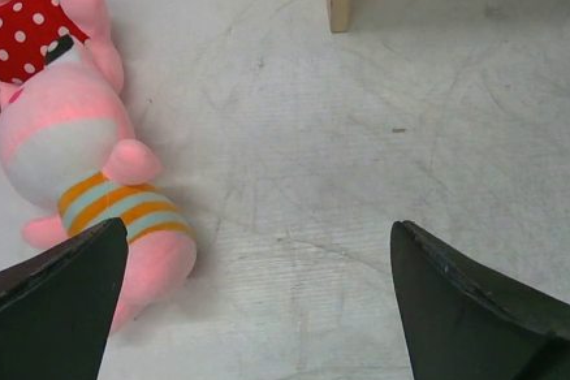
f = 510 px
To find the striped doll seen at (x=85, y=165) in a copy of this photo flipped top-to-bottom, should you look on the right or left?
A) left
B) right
A)
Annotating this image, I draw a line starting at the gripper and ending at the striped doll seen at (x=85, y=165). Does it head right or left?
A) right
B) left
B)
